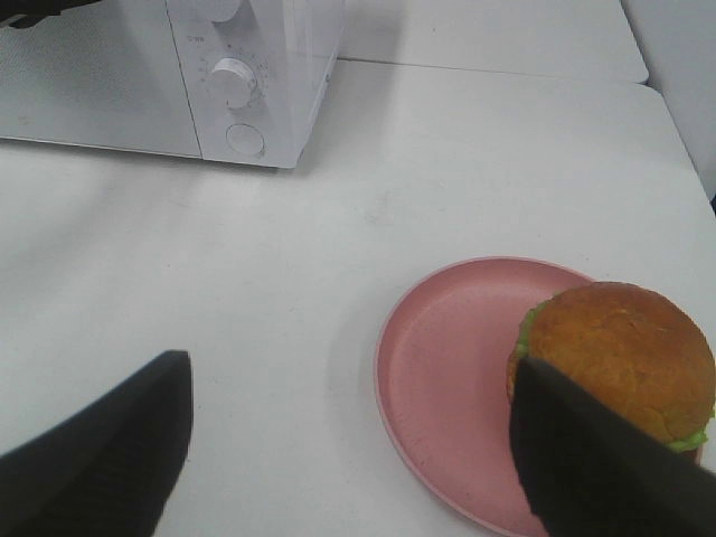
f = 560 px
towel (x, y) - not in the image
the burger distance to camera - 301 millimetres
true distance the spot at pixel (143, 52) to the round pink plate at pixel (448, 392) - 359 millimetres
